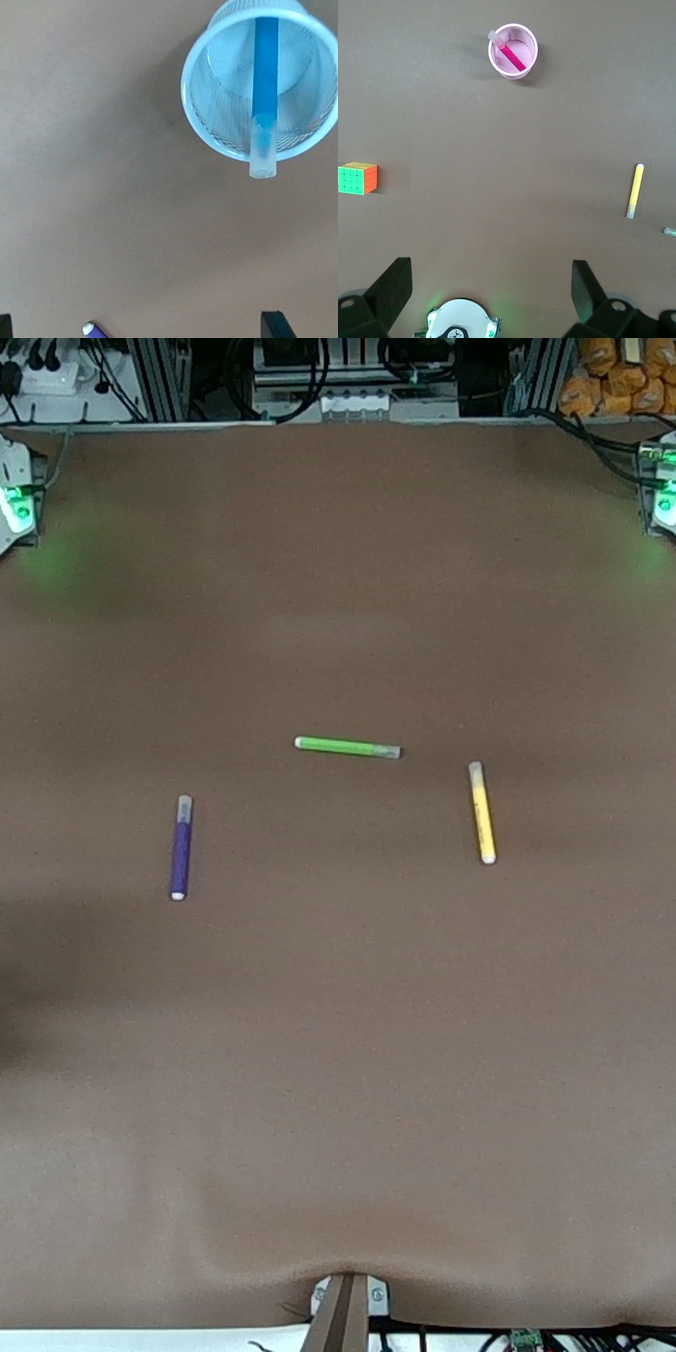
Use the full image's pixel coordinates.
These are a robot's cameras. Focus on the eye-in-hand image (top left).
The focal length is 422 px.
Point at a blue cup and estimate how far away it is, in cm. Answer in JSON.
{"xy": [195, 110], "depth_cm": 25.6}
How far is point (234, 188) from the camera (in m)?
0.379
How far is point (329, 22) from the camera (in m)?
0.298
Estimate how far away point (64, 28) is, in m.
0.339
